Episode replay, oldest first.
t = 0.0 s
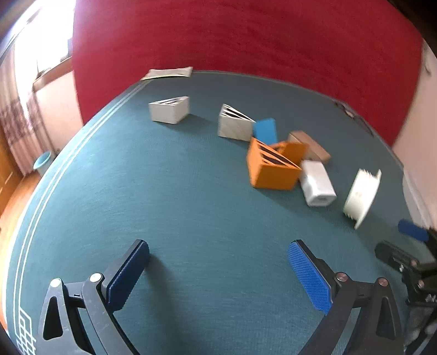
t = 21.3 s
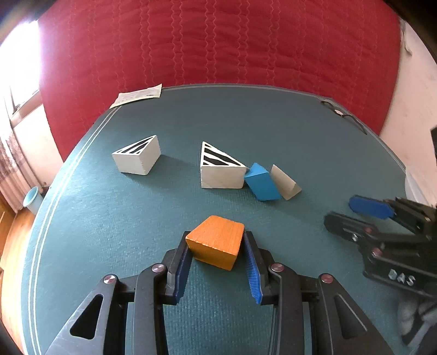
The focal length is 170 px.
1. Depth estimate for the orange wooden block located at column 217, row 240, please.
roughly 93 millimeters
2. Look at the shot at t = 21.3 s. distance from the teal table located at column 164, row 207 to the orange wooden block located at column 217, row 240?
roughly 81 millimeters
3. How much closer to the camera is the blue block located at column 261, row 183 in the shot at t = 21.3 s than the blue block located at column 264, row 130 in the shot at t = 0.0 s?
34 millimeters
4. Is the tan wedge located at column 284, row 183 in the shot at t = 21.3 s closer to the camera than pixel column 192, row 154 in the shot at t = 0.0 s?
yes
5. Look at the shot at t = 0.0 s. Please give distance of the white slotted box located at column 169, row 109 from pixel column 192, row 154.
roughly 85 millimeters
